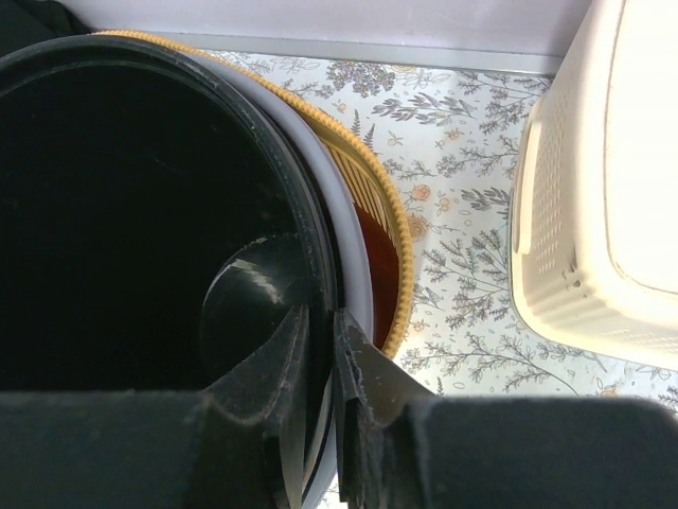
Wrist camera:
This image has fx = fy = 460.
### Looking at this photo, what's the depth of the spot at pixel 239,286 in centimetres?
Approximately 27.6 centimetres.

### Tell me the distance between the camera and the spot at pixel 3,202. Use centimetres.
Approximately 23.1 centimetres.

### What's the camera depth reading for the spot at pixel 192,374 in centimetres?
Roughly 27.3 centimetres from the viewpoint.

